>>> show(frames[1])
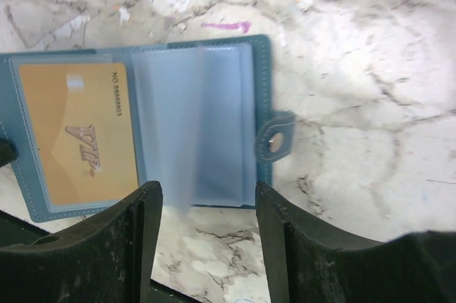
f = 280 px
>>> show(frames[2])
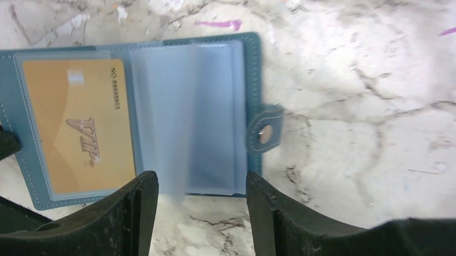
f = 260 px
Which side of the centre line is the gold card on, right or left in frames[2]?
left

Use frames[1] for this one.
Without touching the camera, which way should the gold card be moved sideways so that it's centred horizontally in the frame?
right

